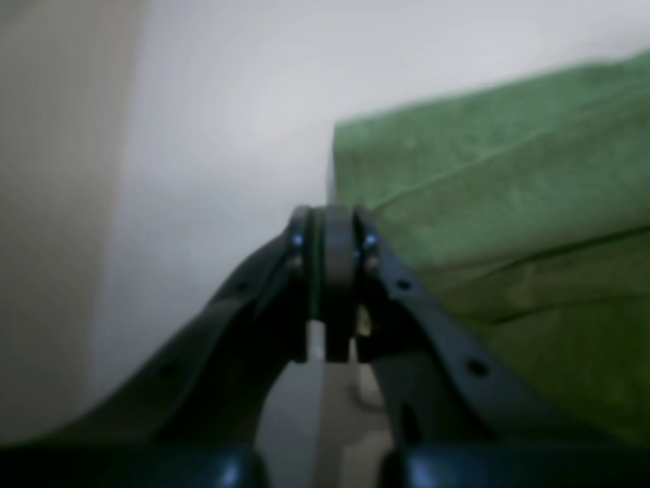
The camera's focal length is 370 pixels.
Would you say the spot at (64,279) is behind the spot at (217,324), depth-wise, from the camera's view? Yes.
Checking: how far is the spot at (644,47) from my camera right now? 158 mm.
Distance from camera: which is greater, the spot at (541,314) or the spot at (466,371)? The spot at (541,314).
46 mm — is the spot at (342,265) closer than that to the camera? No.
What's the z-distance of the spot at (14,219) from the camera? 270 mm.
